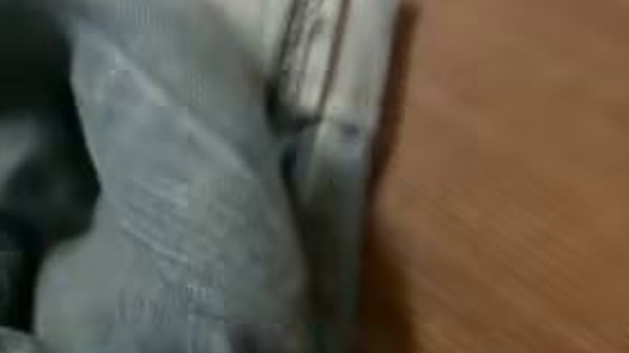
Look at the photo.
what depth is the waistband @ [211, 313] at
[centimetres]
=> about 13.5 cm
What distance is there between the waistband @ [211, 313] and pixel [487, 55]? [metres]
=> about 0.076 m
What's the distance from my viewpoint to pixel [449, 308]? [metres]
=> about 0.147 m
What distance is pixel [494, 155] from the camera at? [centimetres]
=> about 15.2 cm
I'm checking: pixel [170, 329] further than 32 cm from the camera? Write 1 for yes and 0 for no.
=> 0
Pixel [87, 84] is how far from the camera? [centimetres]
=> about 14.6 cm
